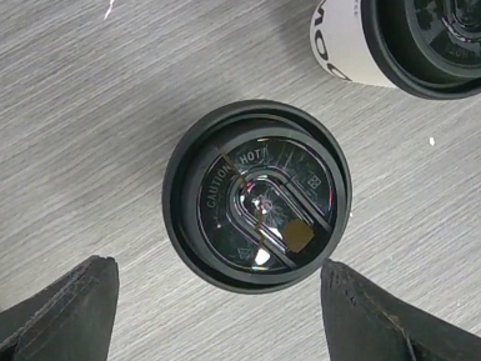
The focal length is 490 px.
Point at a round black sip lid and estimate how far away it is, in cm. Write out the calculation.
Pixel: (256, 181)
Endpoints: (163, 196), (350, 196)
Apparent size = 350 − 163 = 187 px
True size ≈ 8.2 cm
Distance = focal length × true size / apparent size = 490 × 8.2 / 187 = 21.5 cm
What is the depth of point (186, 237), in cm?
21.5
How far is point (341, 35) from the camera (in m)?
0.259
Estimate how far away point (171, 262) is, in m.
0.334
